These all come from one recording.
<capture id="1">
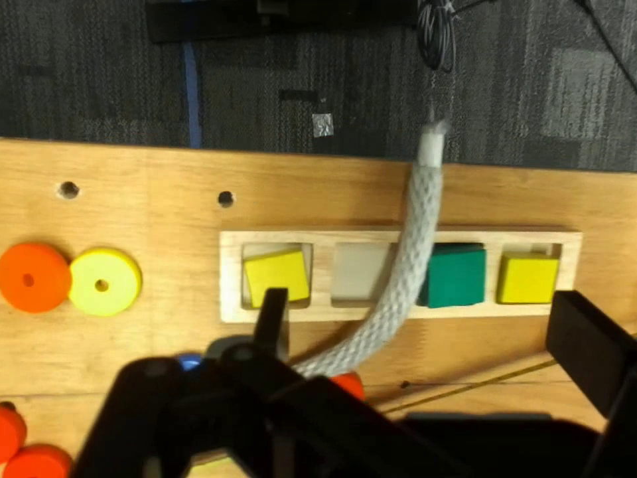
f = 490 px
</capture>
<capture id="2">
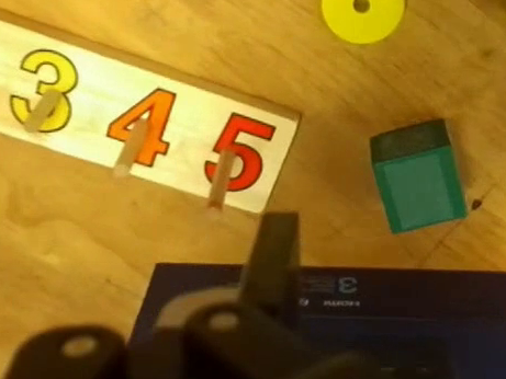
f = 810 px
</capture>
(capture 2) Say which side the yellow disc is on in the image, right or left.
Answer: right
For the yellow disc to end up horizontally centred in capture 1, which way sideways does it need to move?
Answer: right
